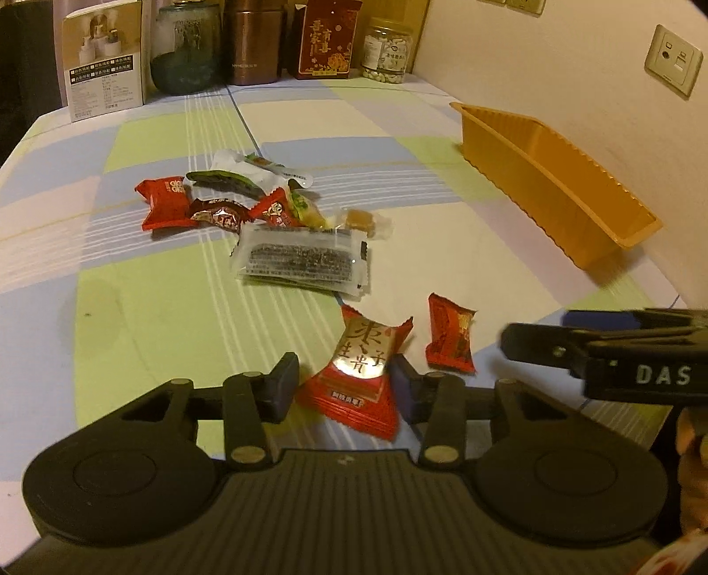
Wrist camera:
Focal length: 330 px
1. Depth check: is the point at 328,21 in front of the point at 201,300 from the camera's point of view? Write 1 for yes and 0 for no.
0
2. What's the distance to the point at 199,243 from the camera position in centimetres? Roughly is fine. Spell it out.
Twenty-three centimetres
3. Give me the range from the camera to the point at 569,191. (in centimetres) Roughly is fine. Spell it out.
Twenty-five centimetres
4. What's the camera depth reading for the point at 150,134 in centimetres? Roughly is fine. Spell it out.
Thirty-four centimetres
